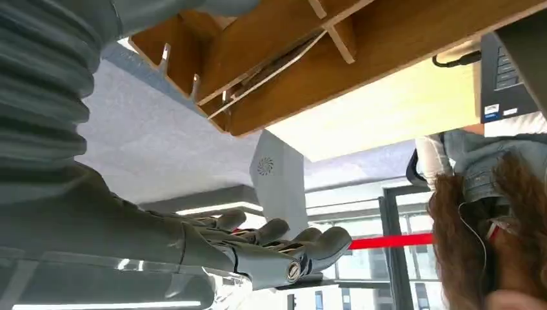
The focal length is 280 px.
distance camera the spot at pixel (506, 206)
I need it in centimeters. ~58.0 cm
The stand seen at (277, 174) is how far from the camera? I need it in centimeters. ~133.9 cm
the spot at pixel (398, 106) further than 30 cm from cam yes
